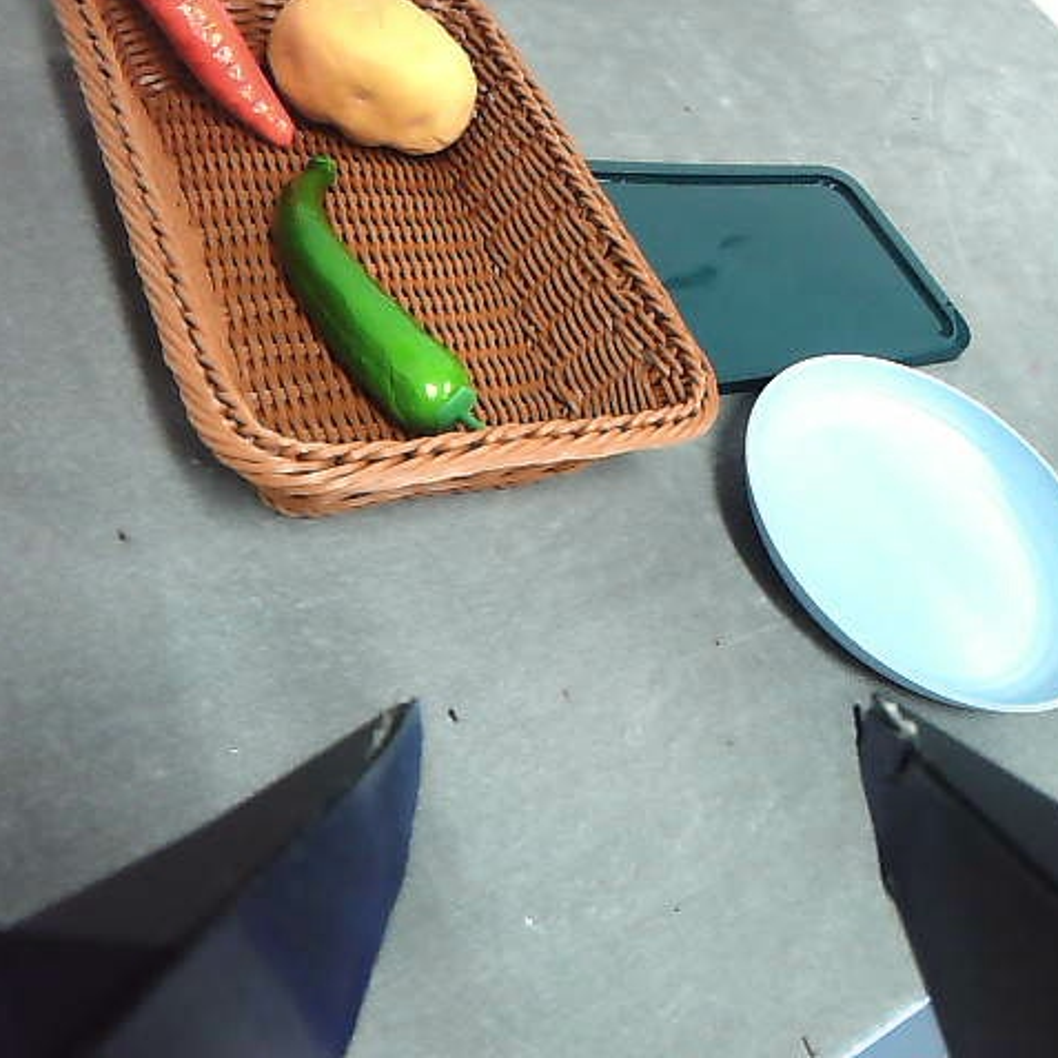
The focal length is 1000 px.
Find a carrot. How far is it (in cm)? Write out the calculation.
Position in the image: (218, 60)
Endpoints: (198, 79), (247, 44)
Size in pixels = sqrt((247 - 198)^2 + (79 - 44)^2) = 60 px
Physical size ≈ 2.5 cm
Distance from the camera = focal length * physical size / size in pixels = 1000 * 2.5 / 60 = 41.7 cm
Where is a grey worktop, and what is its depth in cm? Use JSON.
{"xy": [586, 704], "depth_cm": 36.7}
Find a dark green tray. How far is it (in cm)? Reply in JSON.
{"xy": [784, 265], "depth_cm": 58.5}
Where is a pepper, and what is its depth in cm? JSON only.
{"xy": [367, 304], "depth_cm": 37.7}
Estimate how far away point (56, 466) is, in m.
0.339
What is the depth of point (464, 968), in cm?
29.9
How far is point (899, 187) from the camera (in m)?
0.704
